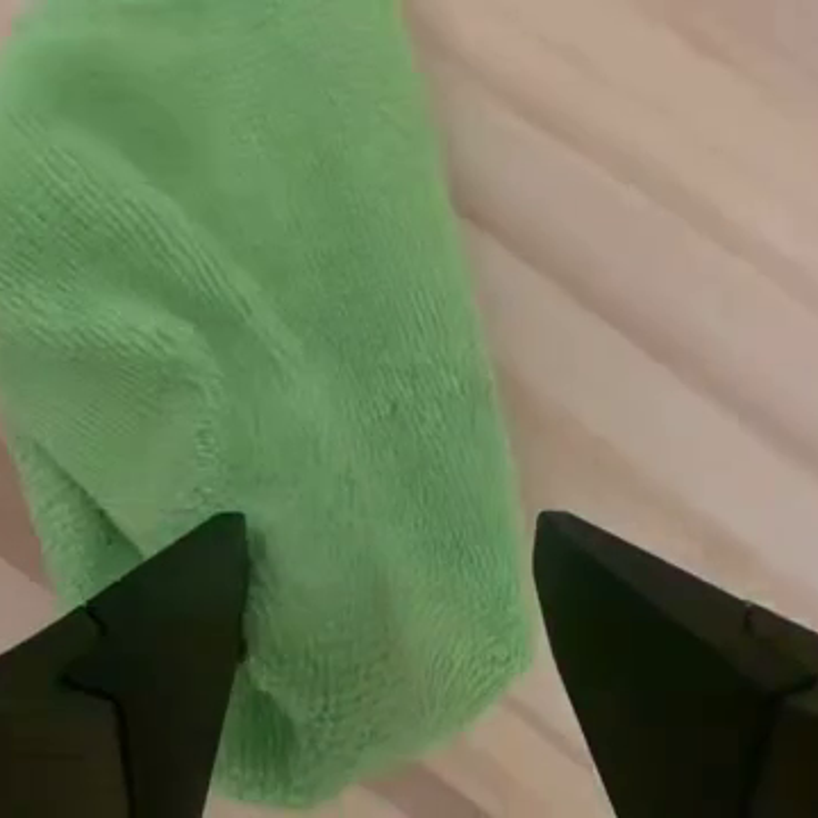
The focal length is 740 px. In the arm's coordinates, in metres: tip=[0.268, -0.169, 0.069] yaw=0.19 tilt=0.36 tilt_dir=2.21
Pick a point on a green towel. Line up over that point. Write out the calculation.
Green towel: pixel (251, 410)
Spot straight below the gripper: (413, 502)
Error right in the picture ≈ -0.031 m
Error up in the picture ≈ 0.018 m
Picture right, in the arm's axes = (cos(yaw), sin(yaw)) = (cos(0.19), sin(0.19)) = (0.982, 0.189)
Picture up, in the arm's axes = (-sin(yaw), cos(yaw)) = (-0.189, 0.982)
Move = error right × picture right + error up × picture up = -0.031 × (0.982, 0.189) + 0.018 × (-0.189, 0.982) = (-0.034, 0.012) m
New position = tip + move = (0.268, -0.169) + (-0.034, 0.012) = (0.234, -0.157) m
Distance to move = √((-0.034)² + 0.012²) = 0.036 m
Lined up before the move (within 0.02 m)? 0.036 ≥ 0.02, so no
